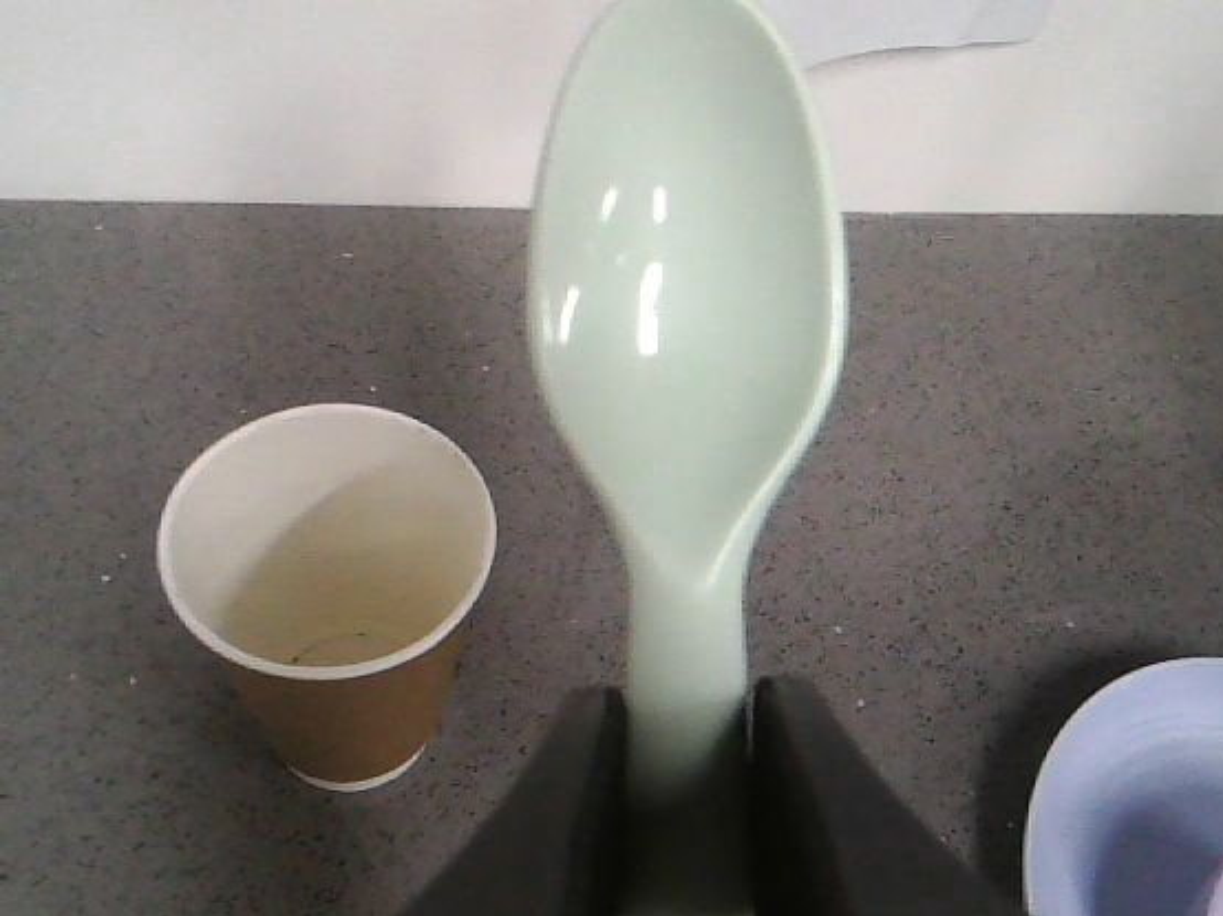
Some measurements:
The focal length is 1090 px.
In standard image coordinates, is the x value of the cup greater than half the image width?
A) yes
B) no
B
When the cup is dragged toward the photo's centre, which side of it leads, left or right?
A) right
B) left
A
